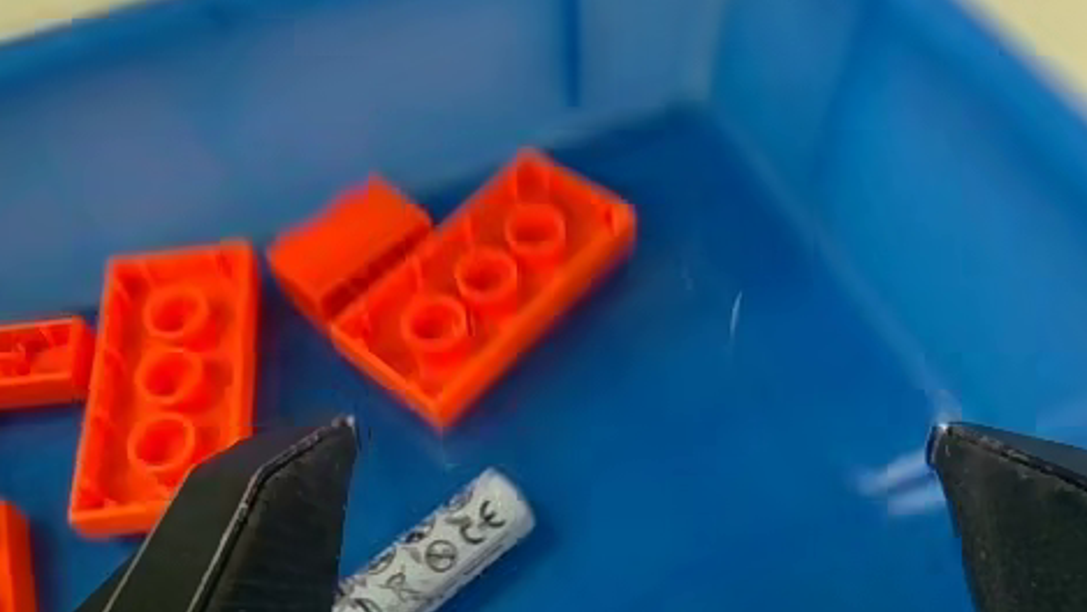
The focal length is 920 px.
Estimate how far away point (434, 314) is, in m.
0.182
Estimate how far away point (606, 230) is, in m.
0.190
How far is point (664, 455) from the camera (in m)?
0.177
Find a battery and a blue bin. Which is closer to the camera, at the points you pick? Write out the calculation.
Battery: at (418, 576), depth ≈ 15.9 cm
Blue bin: at (749, 22), depth ≈ 19.6 cm
Depths: 15.9 < 19.6
Answer: battery
